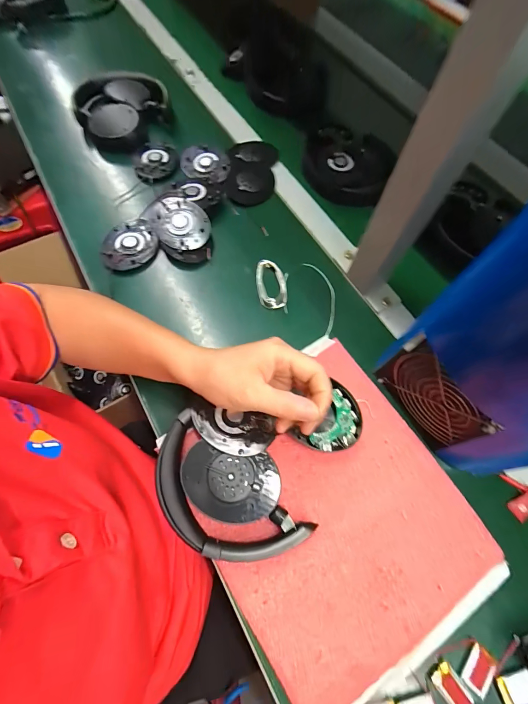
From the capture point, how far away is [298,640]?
0.263 m

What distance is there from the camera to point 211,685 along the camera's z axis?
43.6 cm

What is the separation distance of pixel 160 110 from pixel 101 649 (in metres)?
0.654

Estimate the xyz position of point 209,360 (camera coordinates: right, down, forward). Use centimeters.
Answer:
(-4.5, 0.7, 26.3)

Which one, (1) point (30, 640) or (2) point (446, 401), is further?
(2) point (446, 401)

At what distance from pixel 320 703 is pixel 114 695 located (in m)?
0.155

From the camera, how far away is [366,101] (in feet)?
3.190

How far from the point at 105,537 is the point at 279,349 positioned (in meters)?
0.207

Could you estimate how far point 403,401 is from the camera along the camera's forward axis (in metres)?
0.348

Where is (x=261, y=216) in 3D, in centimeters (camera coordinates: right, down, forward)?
(-0.4, -20.1, 47.0)

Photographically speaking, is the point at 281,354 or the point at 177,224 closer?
the point at 281,354

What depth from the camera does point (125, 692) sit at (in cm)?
22.9

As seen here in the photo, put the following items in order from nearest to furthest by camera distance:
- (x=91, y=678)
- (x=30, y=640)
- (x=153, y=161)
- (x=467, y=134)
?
1. (x=30, y=640)
2. (x=91, y=678)
3. (x=467, y=134)
4. (x=153, y=161)

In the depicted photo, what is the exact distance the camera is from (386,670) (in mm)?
258

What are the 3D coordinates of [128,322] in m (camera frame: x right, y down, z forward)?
(-0.132, -0.029, 0.308)

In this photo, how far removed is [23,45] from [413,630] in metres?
1.128

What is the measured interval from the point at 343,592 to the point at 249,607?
0.274 ft

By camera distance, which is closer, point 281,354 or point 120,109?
point 281,354

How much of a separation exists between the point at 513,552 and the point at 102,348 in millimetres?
459

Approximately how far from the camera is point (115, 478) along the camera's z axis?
29.4 centimetres

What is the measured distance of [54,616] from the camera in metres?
0.195

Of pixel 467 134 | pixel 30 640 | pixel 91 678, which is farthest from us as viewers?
pixel 467 134

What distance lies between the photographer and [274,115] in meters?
0.656
